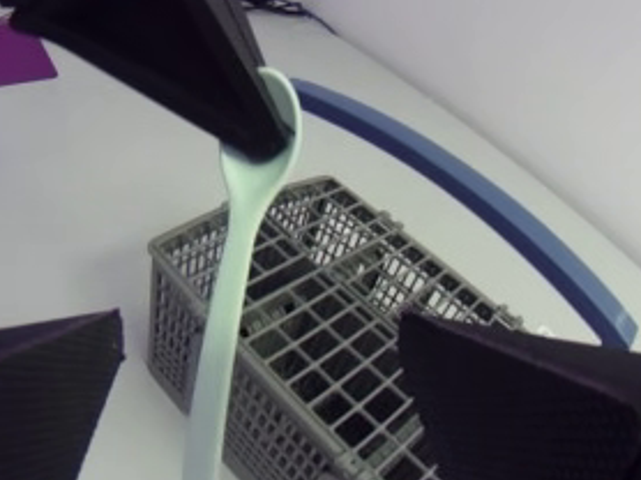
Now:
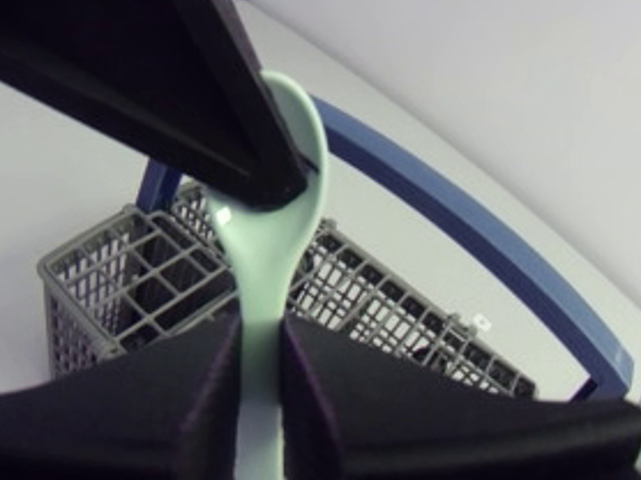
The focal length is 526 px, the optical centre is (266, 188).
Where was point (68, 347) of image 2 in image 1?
[167, 317]
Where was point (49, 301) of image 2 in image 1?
[155, 275]
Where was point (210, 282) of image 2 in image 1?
[293, 264]
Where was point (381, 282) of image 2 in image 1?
[439, 275]
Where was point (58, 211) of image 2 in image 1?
[159, 215]
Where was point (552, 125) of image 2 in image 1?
[615, 142]
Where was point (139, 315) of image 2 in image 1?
hidden
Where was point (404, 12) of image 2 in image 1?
[476, 38]
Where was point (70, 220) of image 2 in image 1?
[169, 223]
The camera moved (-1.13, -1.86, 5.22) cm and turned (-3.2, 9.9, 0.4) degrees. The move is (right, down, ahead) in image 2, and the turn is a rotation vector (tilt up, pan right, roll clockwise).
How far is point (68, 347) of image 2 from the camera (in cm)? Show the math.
Match in image 1: (167, 317)
Lens distortion: too large to triangulate
Depth by eye ≈ 22.8 cm
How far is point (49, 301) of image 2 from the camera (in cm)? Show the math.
Match in image 1: (155, 275)
Lens distortion: too large to triangulate
Depth by eye ≈ 21.4 cm
